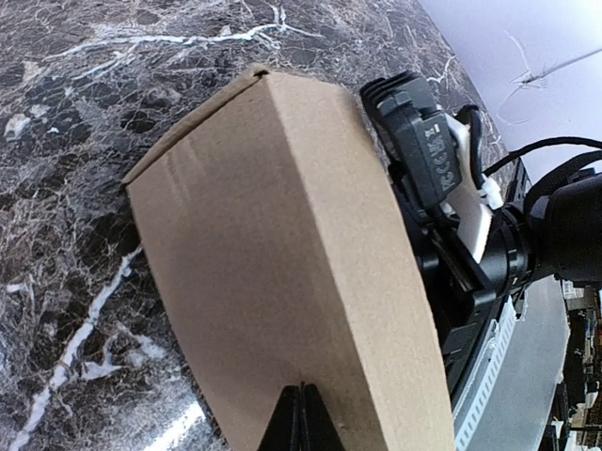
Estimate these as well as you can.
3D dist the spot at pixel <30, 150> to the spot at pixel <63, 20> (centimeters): 9
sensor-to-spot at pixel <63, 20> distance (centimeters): 14
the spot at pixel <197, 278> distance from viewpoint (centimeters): 12
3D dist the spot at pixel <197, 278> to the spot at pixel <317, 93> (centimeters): 8
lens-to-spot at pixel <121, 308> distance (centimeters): 14
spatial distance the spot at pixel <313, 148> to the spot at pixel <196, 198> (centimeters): 5
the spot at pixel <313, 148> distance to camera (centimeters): 9
